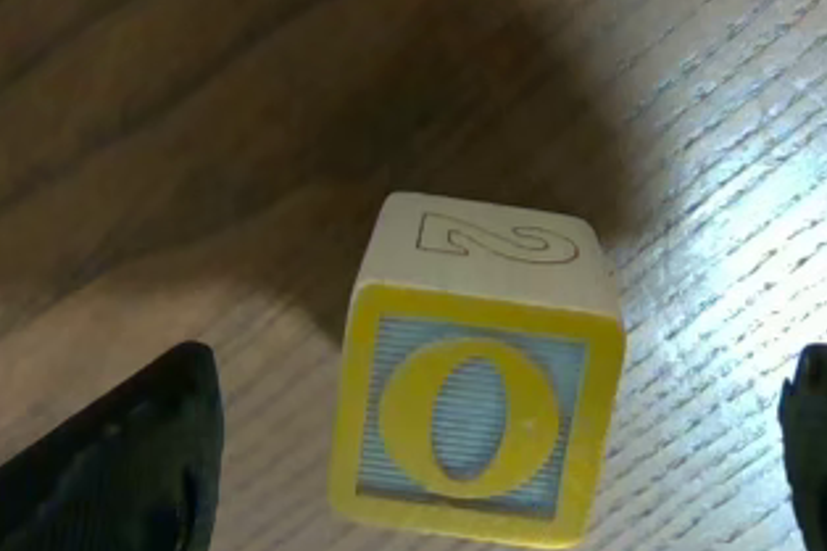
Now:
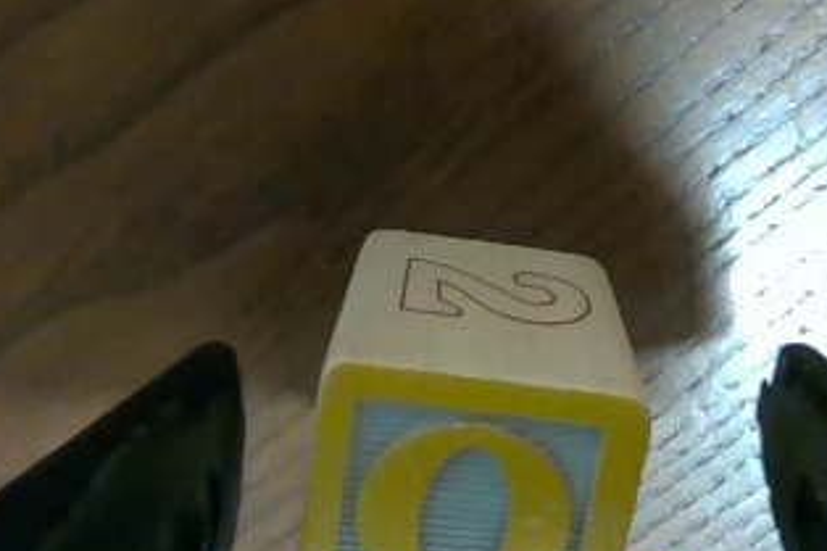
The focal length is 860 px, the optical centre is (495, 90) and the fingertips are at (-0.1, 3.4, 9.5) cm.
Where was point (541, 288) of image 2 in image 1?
[536, 238]
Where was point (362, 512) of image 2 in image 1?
[383, 415]
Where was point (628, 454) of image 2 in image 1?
[606, 365]
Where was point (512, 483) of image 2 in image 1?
[510, 390]
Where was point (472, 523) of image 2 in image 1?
[476, 425]
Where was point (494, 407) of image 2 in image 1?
[496, 322]
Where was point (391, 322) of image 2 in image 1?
[409, 257]
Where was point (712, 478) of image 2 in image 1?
[689, 419]
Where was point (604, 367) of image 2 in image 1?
[589, 295]
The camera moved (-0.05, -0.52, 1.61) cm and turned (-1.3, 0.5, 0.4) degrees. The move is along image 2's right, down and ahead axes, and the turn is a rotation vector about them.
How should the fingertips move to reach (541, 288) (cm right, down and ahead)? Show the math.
Match in image 1: (536, 238)
Lens distortion: small
Without the rotation = (536, 238) rotated by (1.3, -0.5, -0.4) degrees = (529, 218)
Disparity in y = 218 - 288 = -70 px
Pixels from centre = 218 - 90 = 128 px
Depth = (focal length · move down - pixels from centre · move ahead) / disparity = (860 · (-0.52) - 128 · 1.61) / (-70) = (-447.2 - 206.08) / (-70) = -653.28 / (-70) = 9.3 cm
Right of the camera = (x - centre x) · depth / focal length = (541 - 495) · 9.3 / 860 = 0.5 cm
Down from the camera = (y - centre y) · depth / focal length = (288 - 90) · 9.3 / 860 = 2.1 cm
Offset = (right, down, depth) - fingertips = (0.5, 2.1, 9.3) - (-0.1, 3.4, 9.5) = (0.6, -1.3, -0.2) cm
Would closing now pinch that exact spot? maybe
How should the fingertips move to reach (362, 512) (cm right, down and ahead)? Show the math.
Match in image 1: (383, 415)
Lens distortion: small
Without the rotation = (383, 415) rotated by (1.3, -0.5, -0.4) degrees = (379, 394)
Disparity in y = 394 - 512 = -118 px
Pixels from centre = 394 - 90 = 304 px
Depth = (focal length · move down - pixels from centre · move ahead) / disparity = (860 · (-0.52) - 304 · 1.61) / (-118) = (-447.2 - 489.44) / (-118) = -936.64 / (-118) = 7.9 cm
Right of the camera = (x - centre x) · depth / focal length = (362 - 495) · 7.9 / 860 = -1.2 cm
Down from the camera = (y - centre y) · depth / focal length = (512 - 90) · 7.9 / 860 = 3.9 cm
Offset = (right, down, depth) - fingertips = (-1.2, 3.9, 7.9) - (-0.1, 3.4, 9.5) = (-1.1, 0.5, -1.6) cm
Would closing now pinch that exact spot? yes
